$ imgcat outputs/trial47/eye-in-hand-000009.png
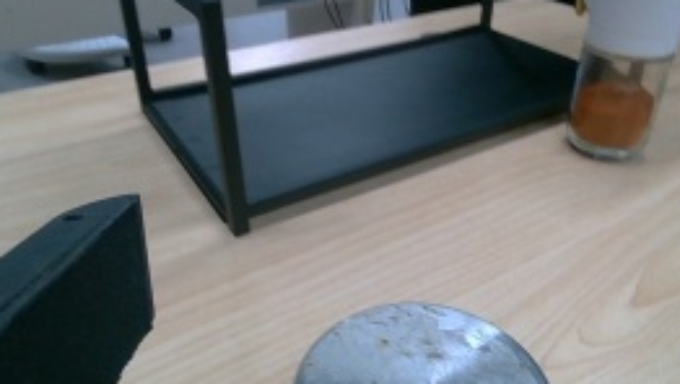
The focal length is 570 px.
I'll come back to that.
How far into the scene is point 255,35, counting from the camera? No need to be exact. 95 in
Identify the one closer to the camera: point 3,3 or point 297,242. Point 297,242
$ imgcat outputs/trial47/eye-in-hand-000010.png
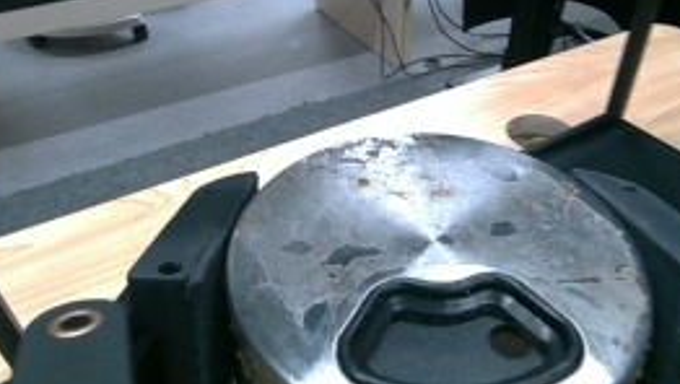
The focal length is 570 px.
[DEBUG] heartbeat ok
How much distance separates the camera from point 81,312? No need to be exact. 3 in
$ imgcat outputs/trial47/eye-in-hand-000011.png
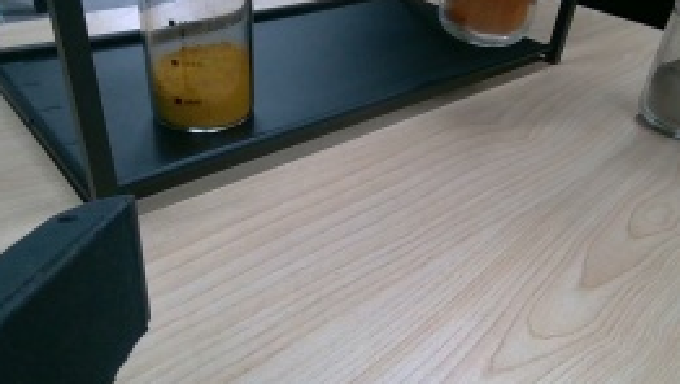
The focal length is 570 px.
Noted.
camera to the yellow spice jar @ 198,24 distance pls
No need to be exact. 13 in
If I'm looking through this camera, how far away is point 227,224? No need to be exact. 12 in
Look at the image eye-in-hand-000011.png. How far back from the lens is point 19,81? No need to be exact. 16 in
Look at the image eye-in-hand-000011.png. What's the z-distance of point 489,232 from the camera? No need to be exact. 12 in
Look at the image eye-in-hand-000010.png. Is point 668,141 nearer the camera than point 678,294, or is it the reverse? Point 678,294
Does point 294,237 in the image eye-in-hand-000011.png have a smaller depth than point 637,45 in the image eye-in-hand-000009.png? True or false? True
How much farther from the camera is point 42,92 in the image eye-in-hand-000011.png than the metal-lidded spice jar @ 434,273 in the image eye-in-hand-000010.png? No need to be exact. 13 in
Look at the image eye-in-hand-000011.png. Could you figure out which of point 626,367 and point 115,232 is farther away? Point 626,367
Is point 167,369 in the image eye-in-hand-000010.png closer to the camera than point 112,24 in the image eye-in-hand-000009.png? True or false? True
